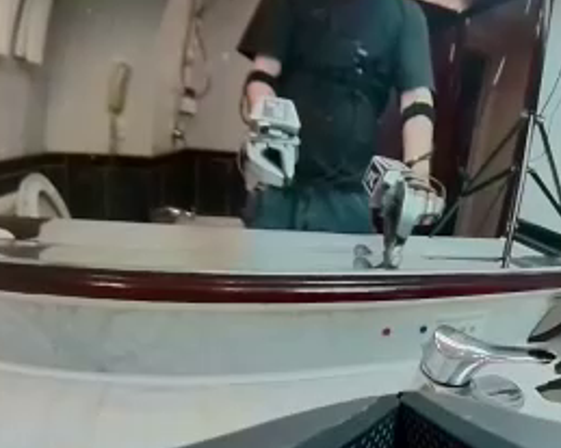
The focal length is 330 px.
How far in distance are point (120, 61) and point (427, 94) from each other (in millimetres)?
1493

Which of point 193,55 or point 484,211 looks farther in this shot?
point 193,55

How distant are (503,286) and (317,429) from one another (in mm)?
407

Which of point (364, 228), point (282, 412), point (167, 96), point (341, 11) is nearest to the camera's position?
point (282, 412)

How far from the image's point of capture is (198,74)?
210.7cm

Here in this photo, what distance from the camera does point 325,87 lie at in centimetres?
83.9

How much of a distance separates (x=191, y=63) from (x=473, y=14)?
70.05 inches

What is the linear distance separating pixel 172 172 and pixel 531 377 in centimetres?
209.1

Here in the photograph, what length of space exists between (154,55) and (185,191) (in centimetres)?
94.4

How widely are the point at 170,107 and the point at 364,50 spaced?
1417mm

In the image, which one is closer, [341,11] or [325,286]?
[325,286]

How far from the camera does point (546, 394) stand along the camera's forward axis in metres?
0.180

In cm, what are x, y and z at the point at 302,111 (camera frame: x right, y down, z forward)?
(4.7, -29.8, 85.6)

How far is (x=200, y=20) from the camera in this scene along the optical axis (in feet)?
6.554

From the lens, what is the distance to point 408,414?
89 millimetres

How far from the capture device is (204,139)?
2.243 metres

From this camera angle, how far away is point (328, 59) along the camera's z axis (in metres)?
0.814

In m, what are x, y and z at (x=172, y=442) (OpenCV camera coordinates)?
(-0.115, 0.202, 0.290)

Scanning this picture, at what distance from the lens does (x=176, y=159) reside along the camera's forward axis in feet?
7.129

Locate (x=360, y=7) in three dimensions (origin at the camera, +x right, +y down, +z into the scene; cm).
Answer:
(17.9, -59.0, 77.7)

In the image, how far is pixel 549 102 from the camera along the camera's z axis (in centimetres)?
80.6

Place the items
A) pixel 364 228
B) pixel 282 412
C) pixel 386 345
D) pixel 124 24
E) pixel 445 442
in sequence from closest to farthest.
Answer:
1. pixel 445 442
2. pixel 282 412
3. pixel 386 345
4. pixel 364 228
5. pixel 124 24

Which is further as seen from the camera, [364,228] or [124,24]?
[124,24]
